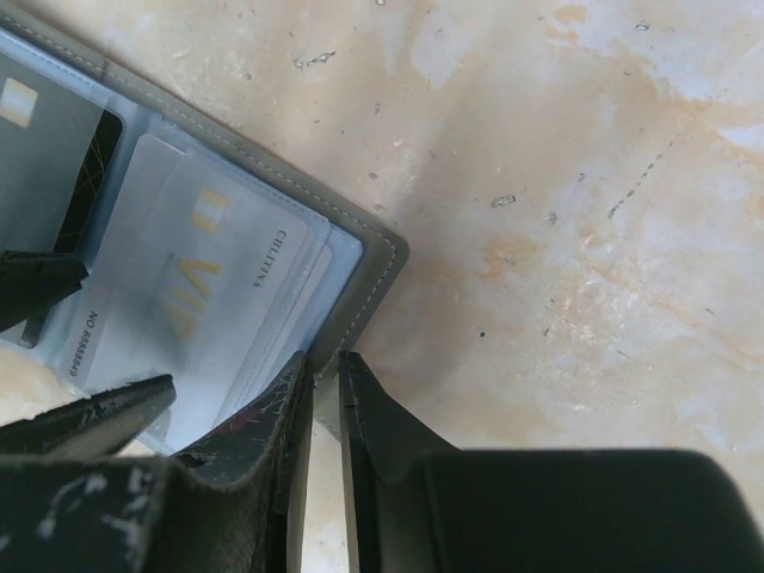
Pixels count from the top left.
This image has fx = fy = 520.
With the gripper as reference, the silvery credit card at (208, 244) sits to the left.
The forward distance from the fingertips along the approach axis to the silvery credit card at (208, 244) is 0.9 inches.
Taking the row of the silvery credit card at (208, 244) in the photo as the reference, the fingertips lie below it.
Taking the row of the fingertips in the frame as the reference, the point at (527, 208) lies above it.
